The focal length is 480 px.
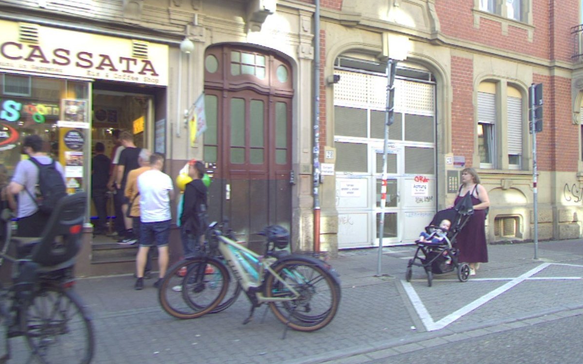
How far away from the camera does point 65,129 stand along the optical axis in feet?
22.4

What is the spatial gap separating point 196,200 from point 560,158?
1057 centimetres

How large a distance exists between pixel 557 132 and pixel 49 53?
12055 mm

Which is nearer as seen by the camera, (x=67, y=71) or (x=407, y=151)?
(x=67, y=71)

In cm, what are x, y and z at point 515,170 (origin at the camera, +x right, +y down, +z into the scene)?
(551, -29, 1188)

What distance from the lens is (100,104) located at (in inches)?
470

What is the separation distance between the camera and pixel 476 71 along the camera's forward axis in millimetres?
11261

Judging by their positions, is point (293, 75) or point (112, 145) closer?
point (112, 145)

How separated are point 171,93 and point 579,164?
11.6 meters

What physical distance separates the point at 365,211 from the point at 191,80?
439cm

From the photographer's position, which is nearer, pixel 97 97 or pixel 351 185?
pixel 351 185

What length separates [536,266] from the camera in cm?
815

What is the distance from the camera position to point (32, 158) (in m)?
5.80

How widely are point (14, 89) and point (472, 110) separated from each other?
34.1 feet

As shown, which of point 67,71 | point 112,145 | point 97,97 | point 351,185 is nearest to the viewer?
point 67,71

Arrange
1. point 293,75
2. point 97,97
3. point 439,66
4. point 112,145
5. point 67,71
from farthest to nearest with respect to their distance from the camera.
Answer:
point 97,97 → point 439,66 → point 293,75 → point 112,145 → point 67,71

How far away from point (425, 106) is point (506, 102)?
2.73m

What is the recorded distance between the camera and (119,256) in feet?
23.6

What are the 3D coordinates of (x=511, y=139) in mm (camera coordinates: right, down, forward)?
(5608, -1037, 12282)

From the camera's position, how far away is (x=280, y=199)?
8835 mm

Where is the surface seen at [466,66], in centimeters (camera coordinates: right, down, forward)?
(403, -258, 1111)

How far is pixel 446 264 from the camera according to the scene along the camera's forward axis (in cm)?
713

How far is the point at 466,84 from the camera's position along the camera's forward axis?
11.1m
